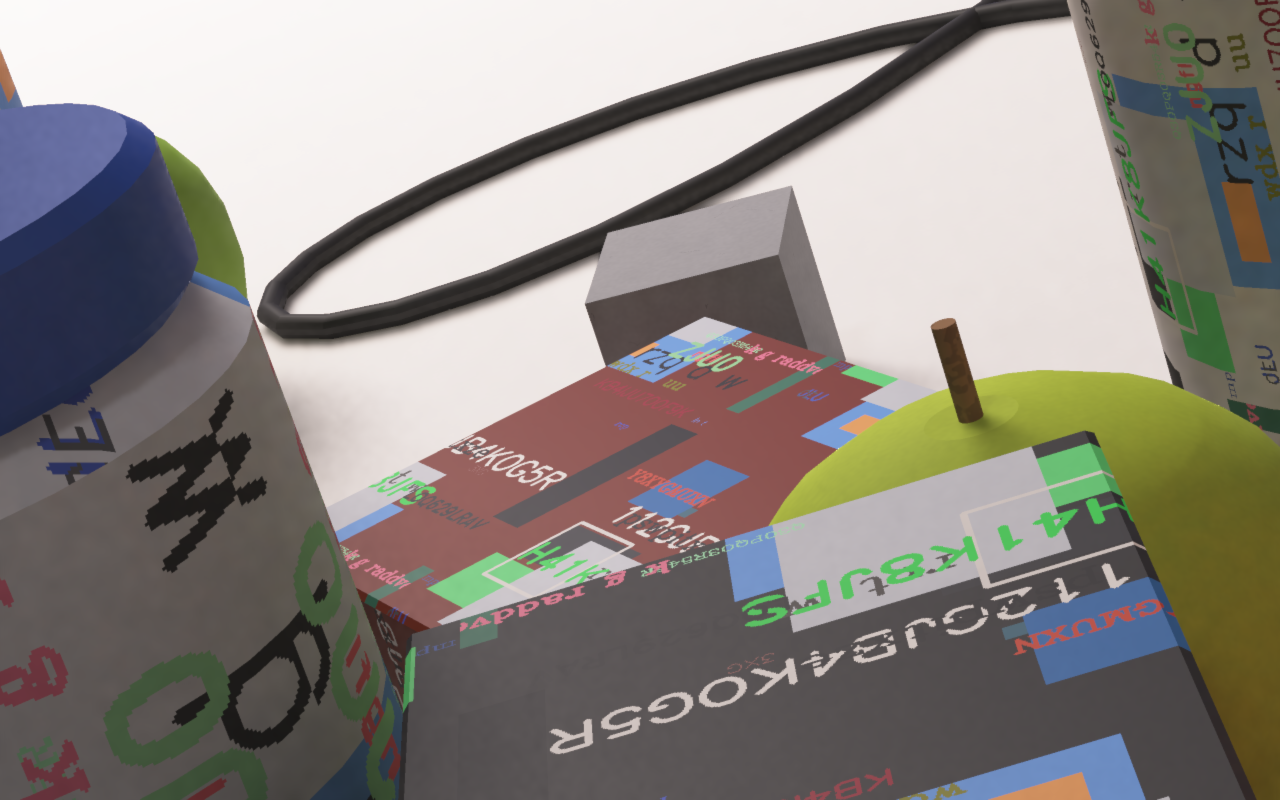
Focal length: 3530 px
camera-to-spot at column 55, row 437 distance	11.7 in
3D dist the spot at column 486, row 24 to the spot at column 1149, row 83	16.1 in
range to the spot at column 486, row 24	31.3 in
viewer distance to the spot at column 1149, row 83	15.7 in
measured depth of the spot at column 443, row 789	10.9 in
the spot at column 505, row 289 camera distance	24.3 in
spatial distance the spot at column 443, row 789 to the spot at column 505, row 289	13.5 in
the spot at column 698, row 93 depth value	27.0 in
